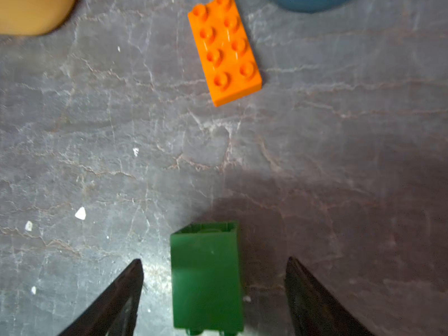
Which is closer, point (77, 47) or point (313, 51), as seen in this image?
point (313, 51)

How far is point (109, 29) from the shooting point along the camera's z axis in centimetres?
14.4

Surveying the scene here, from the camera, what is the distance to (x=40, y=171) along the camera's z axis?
0.461 feet

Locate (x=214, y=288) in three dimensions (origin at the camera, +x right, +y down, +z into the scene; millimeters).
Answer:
(-4, 50, 85)

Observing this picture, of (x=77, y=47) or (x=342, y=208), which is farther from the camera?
(x=77, y=47)

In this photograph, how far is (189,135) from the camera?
12.6 cm

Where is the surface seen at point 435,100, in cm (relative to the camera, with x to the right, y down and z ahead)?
(11.3, -3.4, 10.8)

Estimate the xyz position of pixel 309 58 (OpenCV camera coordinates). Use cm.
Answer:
(5.3, -6.4, 12.0)

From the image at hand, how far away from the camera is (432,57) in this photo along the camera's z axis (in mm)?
111

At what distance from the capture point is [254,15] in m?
0.128

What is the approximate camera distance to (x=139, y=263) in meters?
0.091

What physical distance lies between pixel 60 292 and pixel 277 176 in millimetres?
167

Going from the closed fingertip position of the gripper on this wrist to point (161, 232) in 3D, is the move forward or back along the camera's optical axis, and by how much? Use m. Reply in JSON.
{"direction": "forward", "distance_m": 0.027}

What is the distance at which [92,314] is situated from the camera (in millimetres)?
61

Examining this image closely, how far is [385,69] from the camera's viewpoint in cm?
11.3

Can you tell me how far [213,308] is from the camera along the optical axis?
0.084 meters

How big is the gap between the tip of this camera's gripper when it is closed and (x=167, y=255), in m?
0.039

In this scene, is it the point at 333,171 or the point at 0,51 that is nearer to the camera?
the point at 333,171

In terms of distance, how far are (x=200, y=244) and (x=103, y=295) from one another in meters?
0.041

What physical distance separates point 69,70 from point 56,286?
0.157 m

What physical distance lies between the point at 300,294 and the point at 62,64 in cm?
22.2

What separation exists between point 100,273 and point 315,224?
142 millimetres

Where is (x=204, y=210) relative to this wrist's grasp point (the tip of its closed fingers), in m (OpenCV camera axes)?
(-0.005, -0.023, 0.025)

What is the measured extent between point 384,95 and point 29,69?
269 mm

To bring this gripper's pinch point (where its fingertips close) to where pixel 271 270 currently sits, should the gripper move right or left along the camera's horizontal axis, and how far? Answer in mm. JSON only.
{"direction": "right", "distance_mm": 34}
